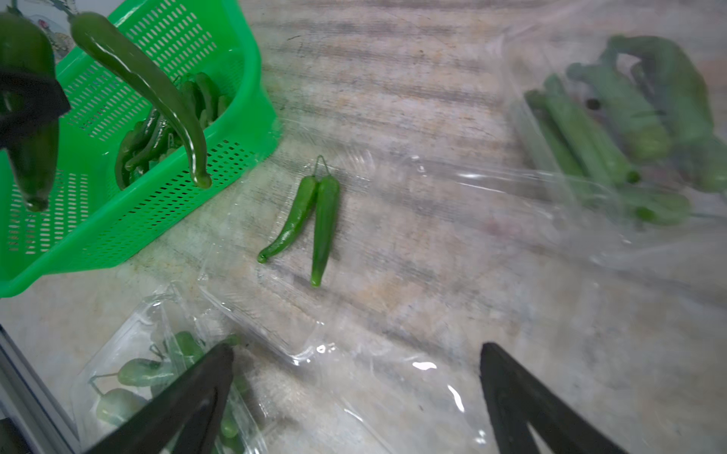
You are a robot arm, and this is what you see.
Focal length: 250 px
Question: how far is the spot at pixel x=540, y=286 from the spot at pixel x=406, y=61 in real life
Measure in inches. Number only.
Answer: 9.7

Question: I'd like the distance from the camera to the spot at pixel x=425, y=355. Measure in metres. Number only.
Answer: 0.210

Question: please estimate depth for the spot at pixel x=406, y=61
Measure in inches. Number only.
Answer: 11.2

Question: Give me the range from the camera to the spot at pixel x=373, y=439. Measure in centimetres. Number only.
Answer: 20.6

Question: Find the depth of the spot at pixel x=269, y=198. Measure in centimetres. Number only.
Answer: 29.7

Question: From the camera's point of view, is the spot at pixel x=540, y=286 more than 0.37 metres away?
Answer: No.

